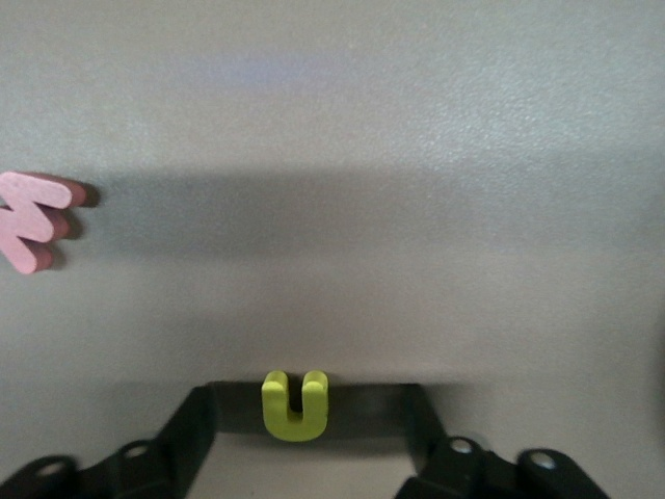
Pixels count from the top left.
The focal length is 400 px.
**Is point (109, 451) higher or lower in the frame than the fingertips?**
Lower

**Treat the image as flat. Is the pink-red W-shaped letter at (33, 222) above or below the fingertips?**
Above

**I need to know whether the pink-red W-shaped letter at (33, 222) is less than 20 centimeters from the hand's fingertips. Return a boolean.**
True

